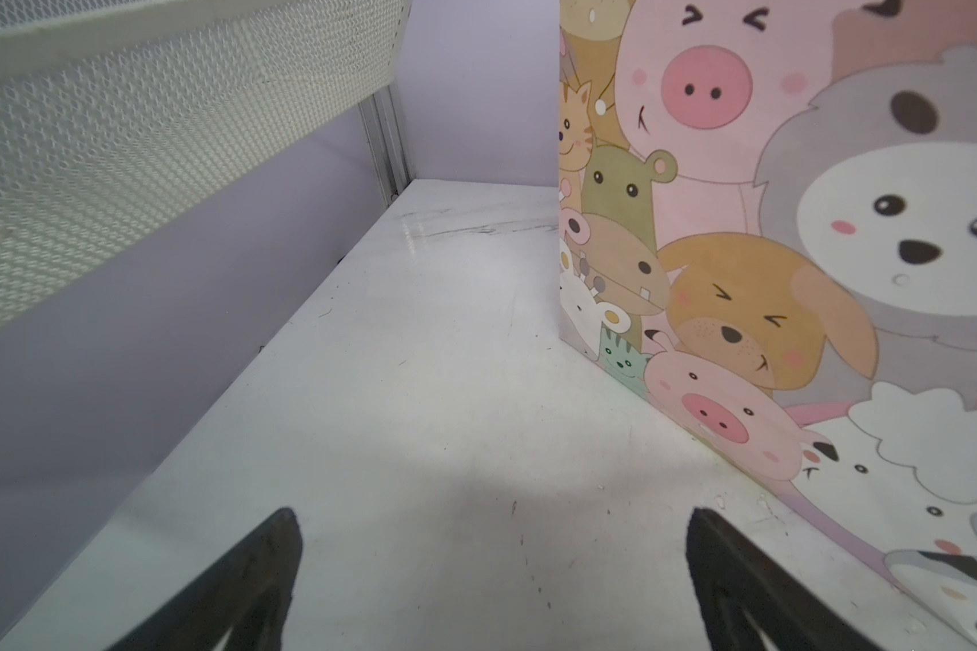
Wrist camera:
<question>I'm aiming for the cartoon-animal gift bag at column 807, row 131: left or right from here? Answer in a sentence.</question>
<answer>The side of the gripper that the cartoon-animal gift bag at column 807, row 131 is on is the right.</answer>
<question>Along the direction of approach, how far does the cartoon-animal gift bag at column 807, row 131 lie ahead of the tips? Answer in a sentence.</question>
<answer>The gripper's remaining advance to be level with the cartoon-animal gift bag at column 807, row 131 is 1.6 inches.</answer>
